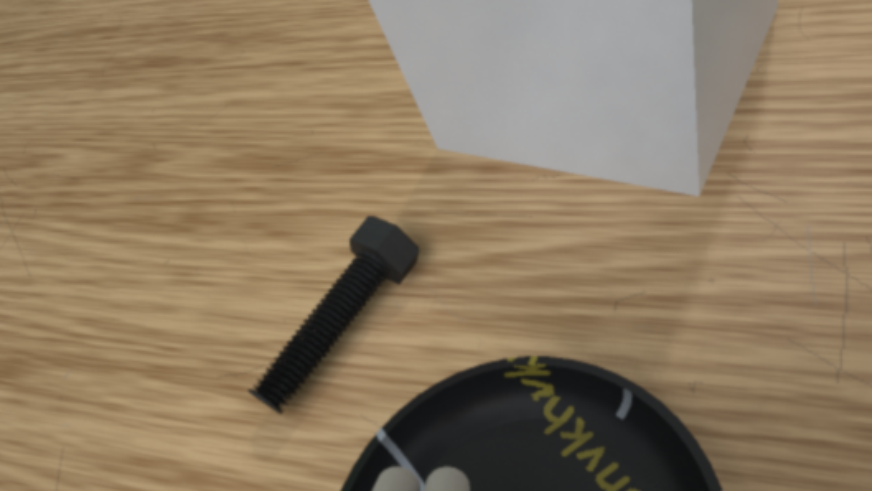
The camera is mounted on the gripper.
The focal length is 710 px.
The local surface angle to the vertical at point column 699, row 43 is 0°.
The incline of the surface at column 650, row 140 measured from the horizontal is 90°.
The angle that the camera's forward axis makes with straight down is 42°.
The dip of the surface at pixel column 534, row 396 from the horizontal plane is 50°.
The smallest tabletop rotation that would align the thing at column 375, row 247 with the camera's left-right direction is 53°.
